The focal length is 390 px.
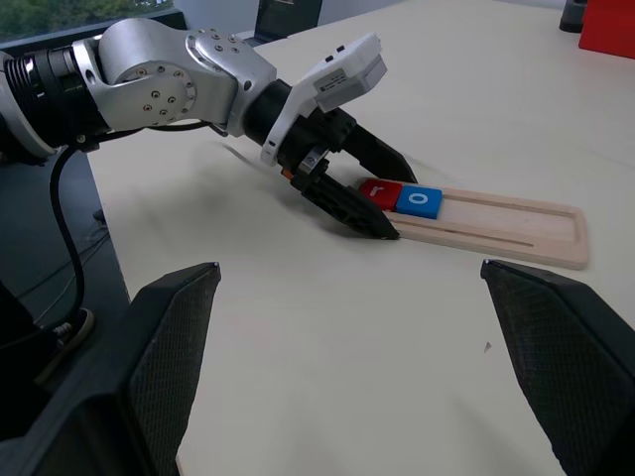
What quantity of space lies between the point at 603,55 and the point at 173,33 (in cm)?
53.5

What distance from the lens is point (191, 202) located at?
352mm

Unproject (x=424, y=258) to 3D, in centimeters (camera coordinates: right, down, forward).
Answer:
(8.0, 1.7, 27.2)

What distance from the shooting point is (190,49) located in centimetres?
27.8

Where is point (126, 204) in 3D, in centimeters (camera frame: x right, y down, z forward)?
(-16.5, -2.6, 36.2)

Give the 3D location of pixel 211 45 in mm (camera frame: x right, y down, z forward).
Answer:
(-70, -138, 291)

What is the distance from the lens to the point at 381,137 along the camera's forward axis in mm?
398

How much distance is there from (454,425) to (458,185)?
0.672 ft

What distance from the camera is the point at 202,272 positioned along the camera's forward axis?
3.77 inches

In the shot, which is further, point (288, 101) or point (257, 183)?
point (257, 183)

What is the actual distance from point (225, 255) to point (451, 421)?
185mm

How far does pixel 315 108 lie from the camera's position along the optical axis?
28.1cm

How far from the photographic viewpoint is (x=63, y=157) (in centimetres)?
30.3

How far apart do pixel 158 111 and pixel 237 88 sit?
5.9cm

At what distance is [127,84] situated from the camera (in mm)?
257

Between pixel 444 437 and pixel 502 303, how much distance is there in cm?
11.1

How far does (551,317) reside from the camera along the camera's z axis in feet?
0.245

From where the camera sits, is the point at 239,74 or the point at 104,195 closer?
the point at 239,74

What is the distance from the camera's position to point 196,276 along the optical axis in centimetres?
9.1

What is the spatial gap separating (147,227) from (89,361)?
0.954 feet
